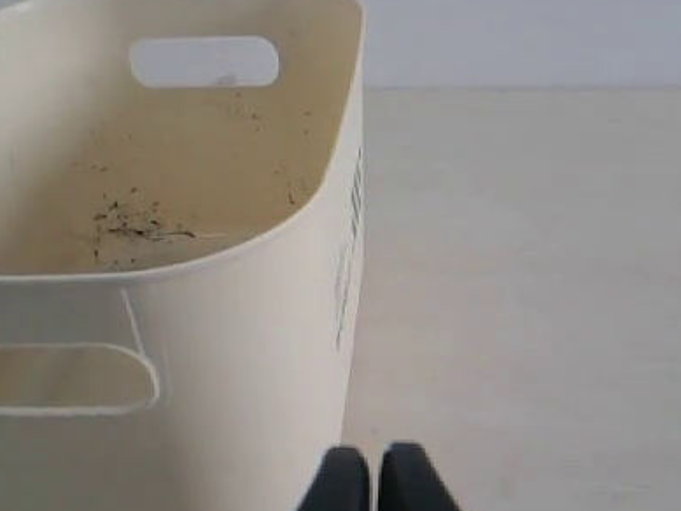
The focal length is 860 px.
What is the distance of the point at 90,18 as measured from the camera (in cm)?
43.5

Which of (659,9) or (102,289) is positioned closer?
(102,289)

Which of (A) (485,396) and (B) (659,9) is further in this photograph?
(B) (659,9)

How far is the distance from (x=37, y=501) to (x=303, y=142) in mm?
237

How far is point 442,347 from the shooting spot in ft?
1.320

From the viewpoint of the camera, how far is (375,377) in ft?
1.276

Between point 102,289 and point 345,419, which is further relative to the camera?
point 345,419

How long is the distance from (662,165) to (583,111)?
92 mm

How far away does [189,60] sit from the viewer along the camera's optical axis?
0.686m

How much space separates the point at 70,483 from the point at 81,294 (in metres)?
0.088

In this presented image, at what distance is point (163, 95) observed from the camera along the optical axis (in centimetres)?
45.6

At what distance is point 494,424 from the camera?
35.9 cm

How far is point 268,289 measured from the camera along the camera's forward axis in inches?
9.67

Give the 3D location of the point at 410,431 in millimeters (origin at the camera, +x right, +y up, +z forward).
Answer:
(29, -74, 359)

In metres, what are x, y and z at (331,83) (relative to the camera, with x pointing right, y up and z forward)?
(-0.004, 0.088, 0.443)

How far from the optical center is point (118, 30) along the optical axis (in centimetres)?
43.6

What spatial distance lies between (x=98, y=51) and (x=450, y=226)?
0.684ft

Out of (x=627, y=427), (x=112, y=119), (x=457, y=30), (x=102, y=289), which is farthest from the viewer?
(x=457, y=30)

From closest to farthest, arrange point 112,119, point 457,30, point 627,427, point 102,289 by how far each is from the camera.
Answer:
point 102,289, point 627,427, point 112,119, point 457,30

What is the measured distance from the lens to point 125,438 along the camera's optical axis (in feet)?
0.888

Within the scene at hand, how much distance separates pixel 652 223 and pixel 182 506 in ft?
1.024

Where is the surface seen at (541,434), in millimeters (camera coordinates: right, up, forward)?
(83, -74, 351)

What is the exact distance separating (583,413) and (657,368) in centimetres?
4.6
